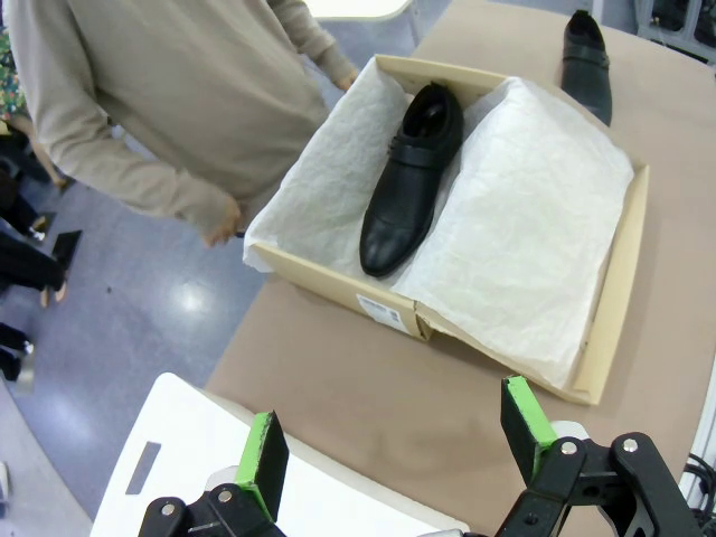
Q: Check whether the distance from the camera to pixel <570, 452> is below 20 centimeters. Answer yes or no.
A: Yes
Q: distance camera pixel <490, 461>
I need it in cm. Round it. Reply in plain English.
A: Pixel <490, 461> sits 40 centimeters from the camera.
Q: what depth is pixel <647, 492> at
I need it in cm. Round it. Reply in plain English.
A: From the viewpoint of this photo, pixel <647, 492> is 6 centimeters away.
